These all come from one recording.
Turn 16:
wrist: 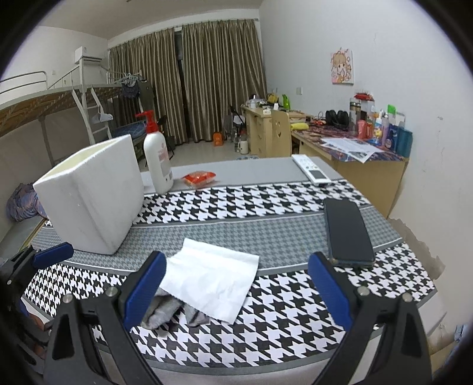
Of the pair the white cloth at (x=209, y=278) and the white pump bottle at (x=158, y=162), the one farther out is the white pump bottle.
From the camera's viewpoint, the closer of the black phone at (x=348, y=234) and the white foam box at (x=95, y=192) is the white foam box.
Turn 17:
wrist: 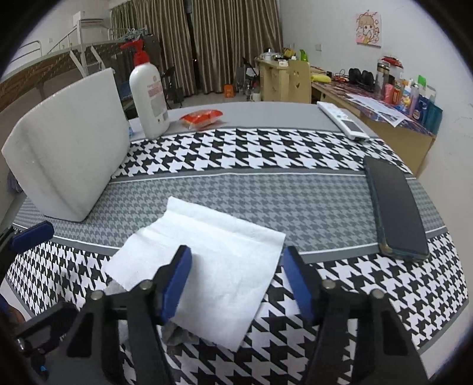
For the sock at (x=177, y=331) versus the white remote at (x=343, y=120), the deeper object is the white remote.
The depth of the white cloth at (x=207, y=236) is fourteen centimetres.
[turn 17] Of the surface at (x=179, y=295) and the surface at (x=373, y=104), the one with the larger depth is the surface at (x=373, y=104).
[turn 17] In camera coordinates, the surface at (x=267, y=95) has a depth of two hundred twenty centimetres.
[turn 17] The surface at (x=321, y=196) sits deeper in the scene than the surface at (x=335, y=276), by six centimetres.
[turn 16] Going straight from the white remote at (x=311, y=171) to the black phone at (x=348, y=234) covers twenty-two centimetres.
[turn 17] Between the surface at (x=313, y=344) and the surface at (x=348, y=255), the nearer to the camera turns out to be the surface at (x=313, y=344).
